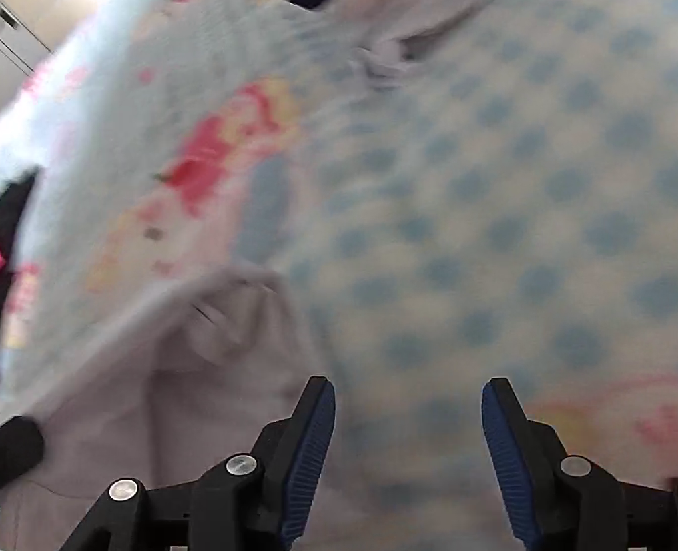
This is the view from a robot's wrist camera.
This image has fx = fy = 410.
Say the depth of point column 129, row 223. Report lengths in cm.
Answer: ~31.9 centimeters
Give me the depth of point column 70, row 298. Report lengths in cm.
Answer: ~32.0 centimeters
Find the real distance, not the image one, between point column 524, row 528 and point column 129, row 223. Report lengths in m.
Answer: ~0.347 meters
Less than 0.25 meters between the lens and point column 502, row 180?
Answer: yes
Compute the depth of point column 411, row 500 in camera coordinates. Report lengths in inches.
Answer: ~5.5 inches
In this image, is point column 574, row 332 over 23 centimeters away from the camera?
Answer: no
